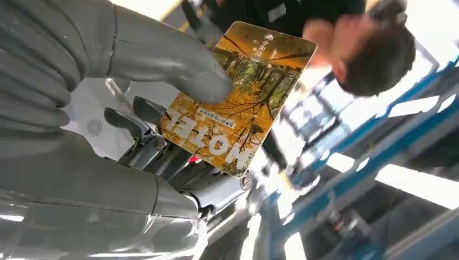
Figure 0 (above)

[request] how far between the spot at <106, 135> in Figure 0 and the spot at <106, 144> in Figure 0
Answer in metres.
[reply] 0.05m
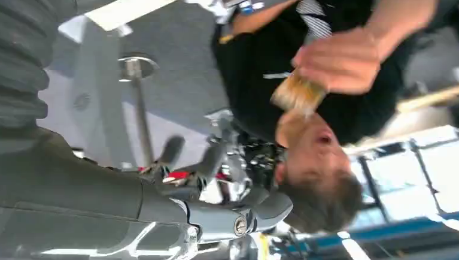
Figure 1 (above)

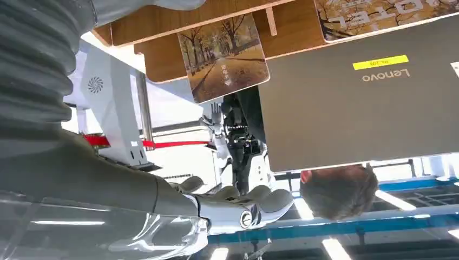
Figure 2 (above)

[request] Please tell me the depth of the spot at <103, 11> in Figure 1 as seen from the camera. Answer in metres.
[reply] 0.45m
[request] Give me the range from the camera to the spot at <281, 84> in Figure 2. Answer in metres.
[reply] 0.35m
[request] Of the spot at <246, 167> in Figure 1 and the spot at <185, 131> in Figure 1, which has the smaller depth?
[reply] the spot at <246, 167> in Figure 1
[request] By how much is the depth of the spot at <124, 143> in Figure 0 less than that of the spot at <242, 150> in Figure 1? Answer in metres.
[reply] 0.65m
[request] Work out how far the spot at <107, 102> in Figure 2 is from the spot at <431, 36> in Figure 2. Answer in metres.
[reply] 1.31m
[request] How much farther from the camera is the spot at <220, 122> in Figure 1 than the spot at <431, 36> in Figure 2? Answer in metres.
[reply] 3.20m
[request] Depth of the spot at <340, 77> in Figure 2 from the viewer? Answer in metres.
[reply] 0.33m
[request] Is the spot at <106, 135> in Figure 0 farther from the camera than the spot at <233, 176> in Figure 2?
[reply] no
